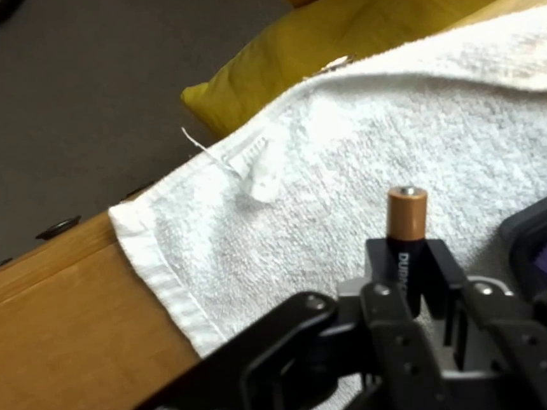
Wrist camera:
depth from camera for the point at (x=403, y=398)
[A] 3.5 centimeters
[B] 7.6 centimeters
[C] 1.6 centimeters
B

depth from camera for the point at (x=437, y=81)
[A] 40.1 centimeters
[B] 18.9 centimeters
B

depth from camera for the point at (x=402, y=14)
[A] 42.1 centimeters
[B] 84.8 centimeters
A

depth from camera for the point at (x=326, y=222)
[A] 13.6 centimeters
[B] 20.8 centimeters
B

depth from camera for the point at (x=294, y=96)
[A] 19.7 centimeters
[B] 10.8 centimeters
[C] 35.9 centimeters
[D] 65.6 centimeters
A

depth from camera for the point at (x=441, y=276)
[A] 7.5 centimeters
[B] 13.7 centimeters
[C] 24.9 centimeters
B

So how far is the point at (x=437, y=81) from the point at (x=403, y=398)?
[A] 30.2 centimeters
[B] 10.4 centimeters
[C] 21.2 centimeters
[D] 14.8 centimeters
D

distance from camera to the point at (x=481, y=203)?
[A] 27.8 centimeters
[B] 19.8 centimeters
B

